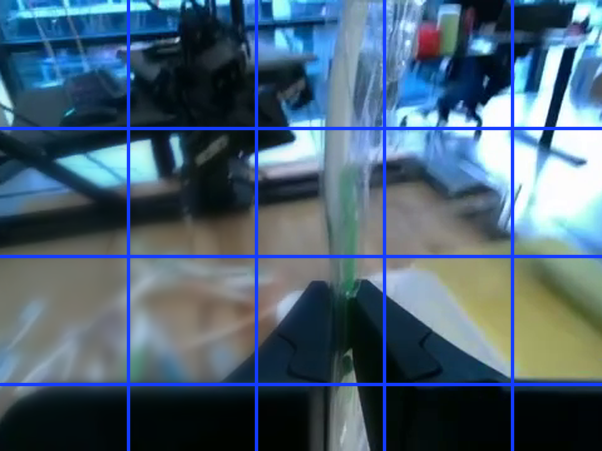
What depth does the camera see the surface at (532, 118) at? Approx. 346.7 cm.
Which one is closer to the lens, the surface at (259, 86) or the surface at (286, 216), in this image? The surface at (259, 86).
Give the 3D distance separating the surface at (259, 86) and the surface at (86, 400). Approx. 47.8 cm.
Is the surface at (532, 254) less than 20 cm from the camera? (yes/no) No.
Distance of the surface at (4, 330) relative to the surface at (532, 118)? Approx. 394.3 cm.
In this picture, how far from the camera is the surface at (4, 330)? Approx. 46.3 cm.
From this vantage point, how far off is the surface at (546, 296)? Approx. 46.0 cm.
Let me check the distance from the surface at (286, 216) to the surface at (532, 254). Approx. 35.1 cm.
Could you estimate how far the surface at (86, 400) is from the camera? Approx. 3.5 cm.
